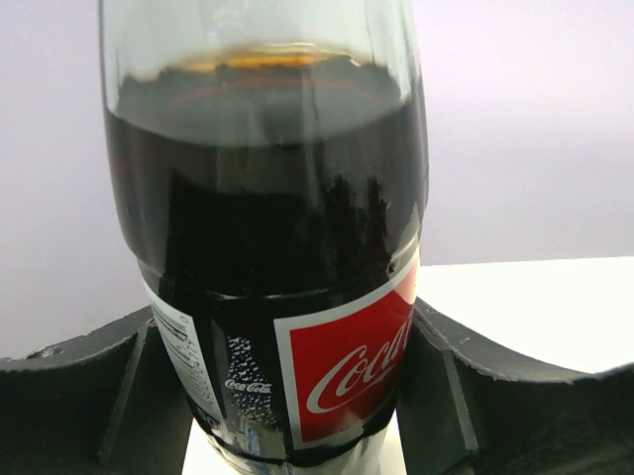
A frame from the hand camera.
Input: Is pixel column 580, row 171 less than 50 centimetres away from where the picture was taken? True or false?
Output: True.
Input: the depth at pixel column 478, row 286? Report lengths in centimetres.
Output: 30.4 centimetres.
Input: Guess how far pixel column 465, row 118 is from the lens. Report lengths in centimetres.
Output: 37.9 centimetres.
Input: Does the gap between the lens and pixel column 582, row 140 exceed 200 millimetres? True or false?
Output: True.
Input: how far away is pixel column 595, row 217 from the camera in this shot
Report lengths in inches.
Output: 16.9 inches.
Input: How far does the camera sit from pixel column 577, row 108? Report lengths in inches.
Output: 14.0 inches.
